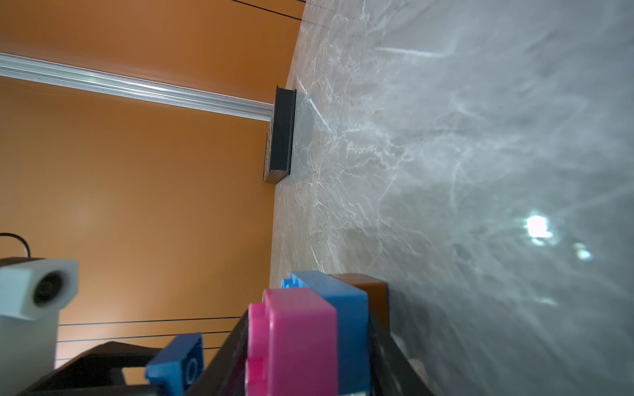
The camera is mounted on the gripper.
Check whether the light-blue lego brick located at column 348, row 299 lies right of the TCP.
Yes.

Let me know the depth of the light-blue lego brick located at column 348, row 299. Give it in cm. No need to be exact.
About 8 centimetres.

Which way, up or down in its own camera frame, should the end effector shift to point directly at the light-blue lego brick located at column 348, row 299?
Up.

